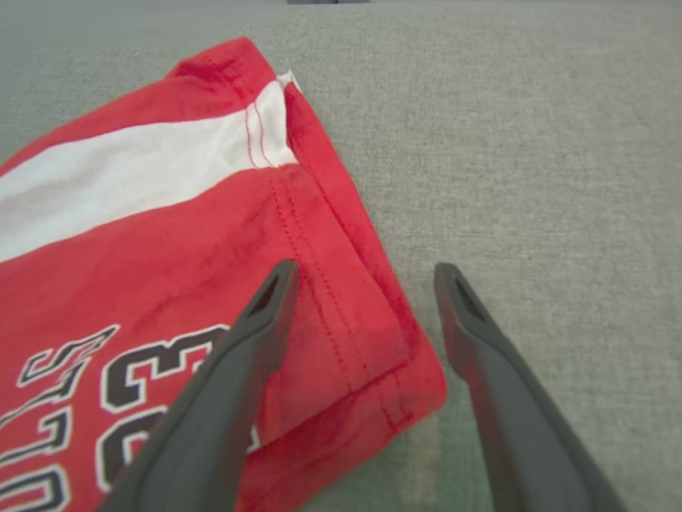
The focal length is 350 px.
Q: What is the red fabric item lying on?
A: The red fabric item is lying on a plain grey surface.
Q: Estimate how far from the lens the red shorts seen at (131,235) is.
A: 12 cm.
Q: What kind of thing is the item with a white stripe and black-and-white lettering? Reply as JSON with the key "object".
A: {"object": "piece of clothing"}
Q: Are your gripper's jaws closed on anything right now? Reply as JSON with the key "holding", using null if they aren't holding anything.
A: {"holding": null}
Q: Which is closest to the camera between pixel (24,435) and the spot seen at (592,178)?
A: Pixel (24,435).
Q: Measured from the camera, is pixel (629,461) farther than pixel (359,18)? Write 1 for yes and 0 for no.
A: 0
